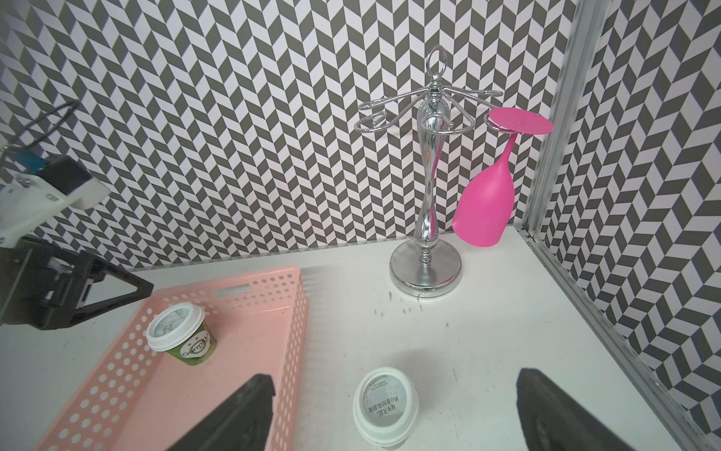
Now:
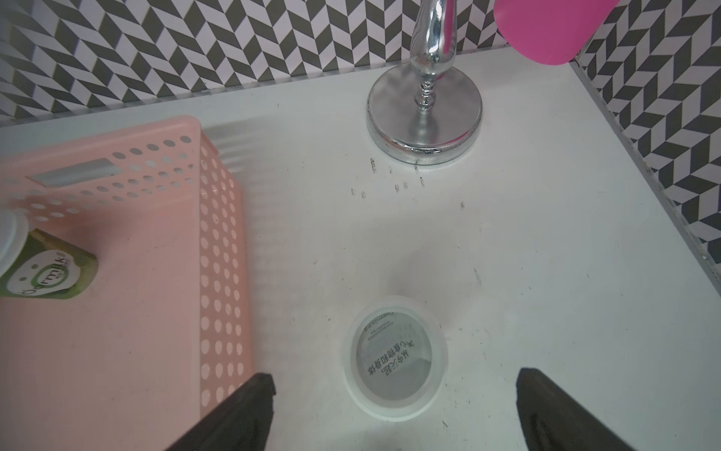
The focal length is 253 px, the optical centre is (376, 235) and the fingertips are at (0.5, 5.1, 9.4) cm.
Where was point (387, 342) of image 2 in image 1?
[382, 395]
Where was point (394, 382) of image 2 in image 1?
[384, 419]
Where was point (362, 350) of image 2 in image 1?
[366, 396]
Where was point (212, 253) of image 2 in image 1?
[291, 338]
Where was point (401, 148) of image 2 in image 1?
[409, 286]
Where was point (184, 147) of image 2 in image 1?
[287, 279]
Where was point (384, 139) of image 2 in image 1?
[399, 281]
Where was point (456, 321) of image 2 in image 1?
[437, 406]
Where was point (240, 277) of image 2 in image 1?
[299, 358]
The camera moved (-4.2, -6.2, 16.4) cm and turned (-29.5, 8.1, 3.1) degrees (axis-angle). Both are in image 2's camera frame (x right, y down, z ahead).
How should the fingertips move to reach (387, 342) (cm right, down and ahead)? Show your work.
Same point in image 1: (382, 395)
Lens distortion: small, but non-square pixels can throw off triangulation
Estimated depth ≈ 17.9 cm
Right of the camera ≈ 0.8 cm
Down from the camera ≈ 7.1 cm
From the fingertips = (right, down, depth) - fingertips = (0.8, 7.1, 17.9) - (0.5, 5.1, 9.4) = (0.3, 2.0, 8.5) cm
Between the fingers? no
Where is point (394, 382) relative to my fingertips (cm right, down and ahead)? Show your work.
Same point in image 1: (384, 419)
Lens distortion: small
Corrected for the turn = (384, 419) rotated by (29.5, -8.1, -3.1) degrees = (354, 264)
Shift in y = 264 - 382 = -118 px
Pixels from centre = 264 - 235 = 29 px
Depth = (focal length · move down - pixels from centre · move ahead) / shift = (253 · (-6.2) - 29 · 16.4) / (-118) = (-1568.6 - 475.6) / (-118) = -2044.2 / (-118) = 17.3 cm
Right of the camera ≈ 1.2 cm
Down from the camera ≈ 9.4 cm
From the fingertips = (right, down, depth) - fingertips = (1.2, 9.4, 17.3) - (0.5, 5.1, 9.4) = (0.7, 4.3, 7.9) cm
Between the fingers? no
